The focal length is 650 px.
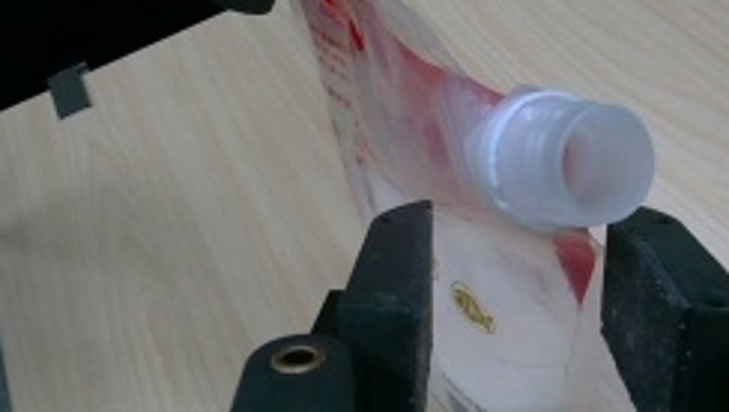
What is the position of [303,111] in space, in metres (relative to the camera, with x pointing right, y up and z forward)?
(-0.034, 0.055, 0.389)

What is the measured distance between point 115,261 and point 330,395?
1.029ft

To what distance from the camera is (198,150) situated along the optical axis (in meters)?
0.389

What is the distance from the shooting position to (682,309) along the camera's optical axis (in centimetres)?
7.0

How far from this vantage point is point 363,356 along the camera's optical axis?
75mm

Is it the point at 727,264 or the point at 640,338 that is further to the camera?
the point at 727,264

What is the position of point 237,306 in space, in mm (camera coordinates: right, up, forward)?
(-58, -48, 319)

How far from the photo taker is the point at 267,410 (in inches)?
2.49

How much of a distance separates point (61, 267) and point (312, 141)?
0.472ft

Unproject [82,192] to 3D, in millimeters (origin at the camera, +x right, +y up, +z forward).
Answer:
(-155, 7, 390)

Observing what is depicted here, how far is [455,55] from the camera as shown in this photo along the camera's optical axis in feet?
1.281

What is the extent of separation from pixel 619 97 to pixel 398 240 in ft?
0.944

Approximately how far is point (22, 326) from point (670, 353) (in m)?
0.339

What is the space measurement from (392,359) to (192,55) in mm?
407

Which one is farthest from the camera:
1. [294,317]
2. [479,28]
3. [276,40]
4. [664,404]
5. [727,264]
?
[276,40]

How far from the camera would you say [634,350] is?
8.5 cm

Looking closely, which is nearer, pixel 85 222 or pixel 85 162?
pixel 85 222

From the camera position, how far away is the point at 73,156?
1.346 ft

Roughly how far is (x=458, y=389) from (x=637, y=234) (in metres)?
0.123

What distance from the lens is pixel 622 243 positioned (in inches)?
3.53

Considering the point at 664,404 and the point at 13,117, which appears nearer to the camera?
the point at 664,404

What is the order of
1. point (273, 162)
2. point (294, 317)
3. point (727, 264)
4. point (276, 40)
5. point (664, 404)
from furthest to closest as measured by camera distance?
point (276, 40) > point (273, 162) > point (294, 317) > point (727, 264) > point (664, 404)

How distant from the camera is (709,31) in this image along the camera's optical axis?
0.353 meters
